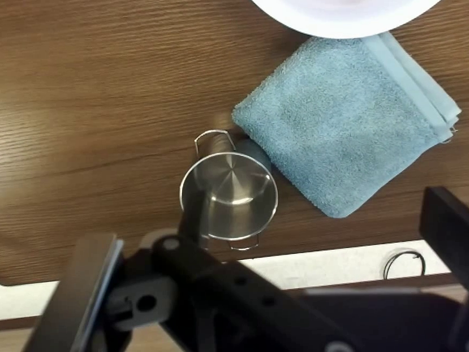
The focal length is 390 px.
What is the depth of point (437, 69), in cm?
40.6
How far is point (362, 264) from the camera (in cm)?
137.2
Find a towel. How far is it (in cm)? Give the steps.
Location: (349, 111)
Edge pixels: (284, 175), (411, 58)
Span in pixels = √((411 − 284)² + (175 − 58)²) = 173 px
Actual span ≈ 17.3 cm
Distance = focal length × actual span / span in pixels = 390 × 17.3 / 173 = 39.0 cm
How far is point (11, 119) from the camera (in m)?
0.442
